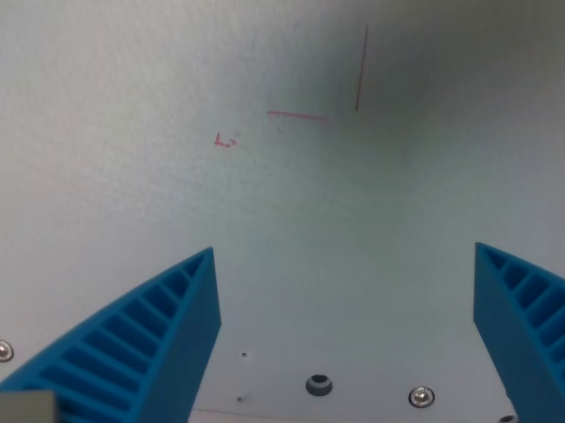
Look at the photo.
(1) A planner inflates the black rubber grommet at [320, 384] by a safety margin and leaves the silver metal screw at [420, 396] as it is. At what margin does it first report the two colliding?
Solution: 5.3 cm
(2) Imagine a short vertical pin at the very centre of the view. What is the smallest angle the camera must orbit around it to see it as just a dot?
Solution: 23°
